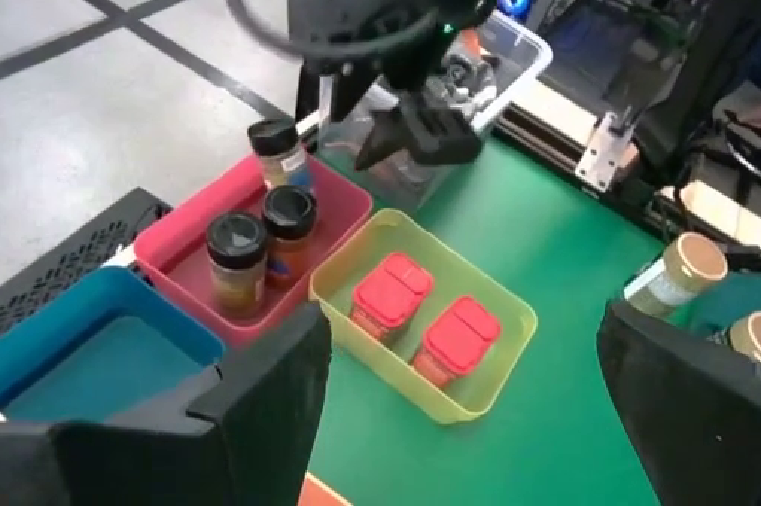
How far is the teal tray at <87, 348> displaced vertically from the end effector's aim, in the end effector frame (centimetres)?
Down 16 cm.
How far in the gripper's pointing direction does the yellow tray at <511, 305> lie beyond the fingertips (centimetres)?
32 cm.
sideways offset the teal tray at <87, 348> vs gripper
(in centimetres)
Left 28 cm.
Along the viewing direction, how far away is the teal tray at <87, 348> (centimetres)?
39 cm.
How far does the yellow tray at <511, 305> sit to either side of the jaws (centimetres)?
Right 8 cm.
